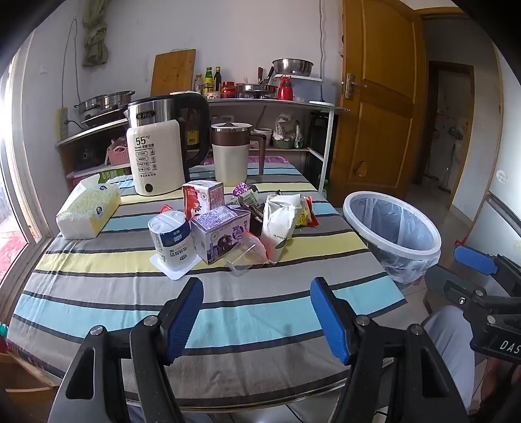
Prompt: What's the grasp width for the purple milk carton located at (220,233)? Round it. Tell me briefly.
Response: Just about 8 cm.

Prompt: I need to know which is nearer the camera, the tissue pack or the striped cloth. Tell me briefly.
Response: The striped cloth.

Prompt: Grasp planning: width of the crumpled white bag? Round it. Tell me briefly.
Response: Approximately 4 cm.

Prompt: Which of the crumpled white bag and the electric kettle is the camera farther from? Tell me briefly.
Response: The electric kettle is further away.

Prompt: Is it the white-rimmed bin or the red carton located at (202,197) that's farther from the camera? Tell me briefly.
Response: The more distant is the white-rimmed bin.

